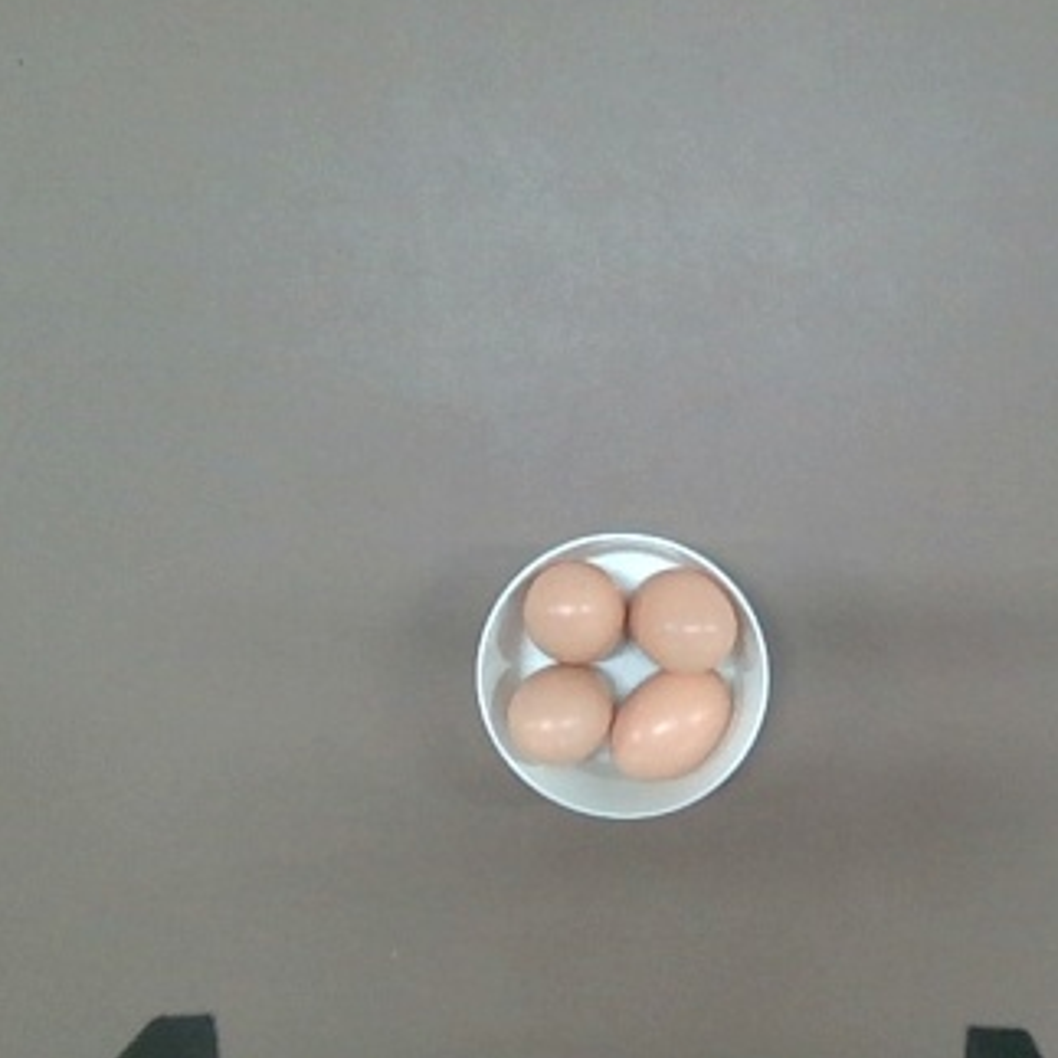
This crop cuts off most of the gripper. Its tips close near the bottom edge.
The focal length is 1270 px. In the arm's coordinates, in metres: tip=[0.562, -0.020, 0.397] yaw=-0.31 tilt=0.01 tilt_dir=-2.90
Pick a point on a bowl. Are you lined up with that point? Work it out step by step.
Bowl: pixel (502, 696)
Going straight down, the gripper lands at: (661, 637)
Gap right in the image ≈ -0.068 m
Gap up in the image ≈ -0.028 m
Image right, in the arm's axes = (cos(yaw), sin(yaw)) = (cos(-0.31), sin(-0.31)) = (0.952, -0.305)
Image up, in the arm's axes = (-sin(yaw), cos(yaw)) = (0.305, 0.952)
Move = gap right × image right + gap up × image up = -0.068 × (0.952, -0.305) + (-0.028) × (0.305, 0.952) = (-0.073, -0.006) m
Goal = tip + move = (0.562, -0.020) + (-0.073, -0.006) = (0.489, -0.026) m
Distance to move = √((-0.073)² + (-0.006)²) = 0.073 m
Lined up (within 0.02 m)? 0.073 ≥ 0.02, so no
